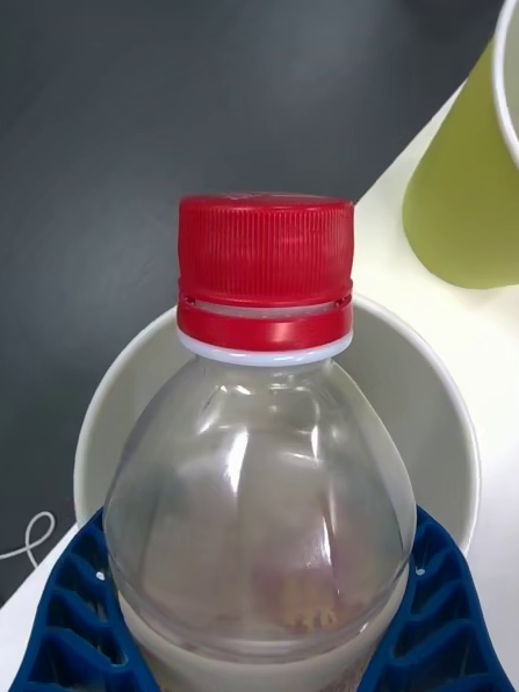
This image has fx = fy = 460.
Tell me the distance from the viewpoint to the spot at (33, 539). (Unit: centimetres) The depth is 118.0 centimetres.
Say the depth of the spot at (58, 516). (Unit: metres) Around 1.178 metres.
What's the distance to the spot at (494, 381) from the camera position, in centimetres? 47.0 centimetres, roughly.
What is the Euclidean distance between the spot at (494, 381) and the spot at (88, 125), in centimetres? Estimated: 120.9 centimetres.
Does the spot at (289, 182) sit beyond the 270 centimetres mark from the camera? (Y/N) N
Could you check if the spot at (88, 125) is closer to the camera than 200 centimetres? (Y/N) Y
